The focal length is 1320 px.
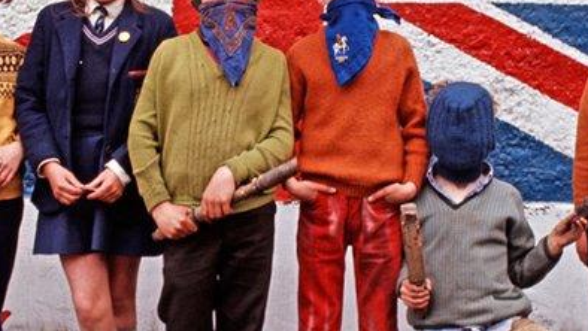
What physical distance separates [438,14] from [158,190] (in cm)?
171

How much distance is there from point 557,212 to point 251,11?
1.84 m

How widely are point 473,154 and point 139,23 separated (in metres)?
1.13

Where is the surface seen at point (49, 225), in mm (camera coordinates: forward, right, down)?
(4187, -778, 193)

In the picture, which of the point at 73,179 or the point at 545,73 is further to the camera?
the point at 545,73

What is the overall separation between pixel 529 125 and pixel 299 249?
4.74 ft

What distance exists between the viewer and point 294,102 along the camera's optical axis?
165 inches

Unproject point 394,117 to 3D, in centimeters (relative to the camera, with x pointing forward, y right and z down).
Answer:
(413, 31, -15)

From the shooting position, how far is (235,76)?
158 inches

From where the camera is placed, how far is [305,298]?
4.24 metres

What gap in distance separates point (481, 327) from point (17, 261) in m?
2.06

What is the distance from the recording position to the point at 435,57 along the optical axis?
525cm

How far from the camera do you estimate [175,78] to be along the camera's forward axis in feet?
13.3

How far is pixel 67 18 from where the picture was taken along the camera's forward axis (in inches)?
164

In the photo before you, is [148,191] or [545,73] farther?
[545,73]

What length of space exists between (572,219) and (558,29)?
153cm

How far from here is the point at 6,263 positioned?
4350 mm

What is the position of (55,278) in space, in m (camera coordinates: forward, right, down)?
(5.34, -0.97, 0.46)

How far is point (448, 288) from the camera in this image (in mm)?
4152

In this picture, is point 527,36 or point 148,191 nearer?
point 148,191

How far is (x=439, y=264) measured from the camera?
415 centimetres
